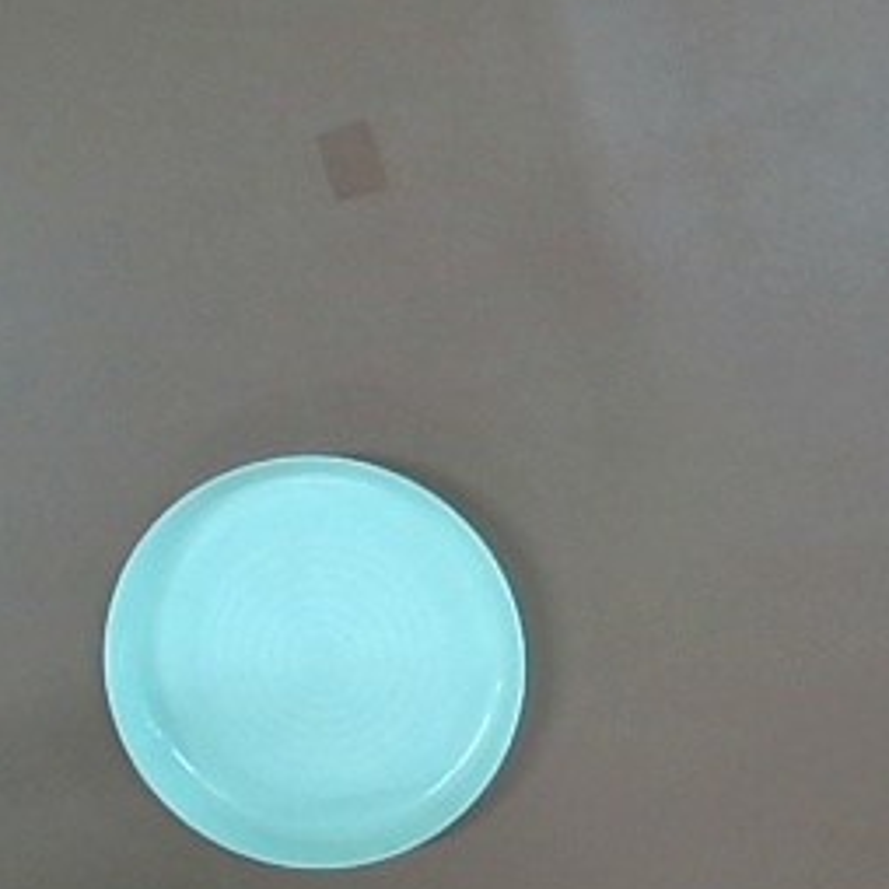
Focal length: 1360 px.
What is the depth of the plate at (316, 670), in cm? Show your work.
Actual size: about 18.6 cm
Edges: (106, 661), (523, 661)
Size in the image = 523 - 106 = 417 px
Distance from the camera = focal length * actual size / size in the image = 1360 * 18.6 / 417 = 60.7 cm
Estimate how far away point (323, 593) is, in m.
0.607
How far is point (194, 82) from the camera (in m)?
0.577
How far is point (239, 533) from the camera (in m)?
0.603
